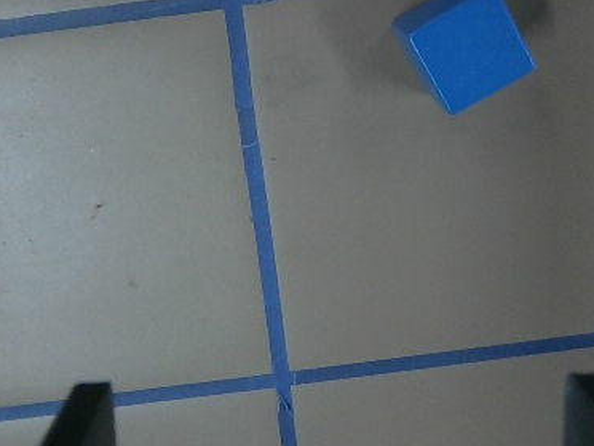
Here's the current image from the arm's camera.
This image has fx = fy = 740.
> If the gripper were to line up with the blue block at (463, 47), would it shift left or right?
Looks like right.
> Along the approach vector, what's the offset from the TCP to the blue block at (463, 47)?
Estimated 0.215 meters.
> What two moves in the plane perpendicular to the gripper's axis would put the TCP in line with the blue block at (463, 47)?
It's 0.078 meters right and 0.073 meters up in the gripper's frame.
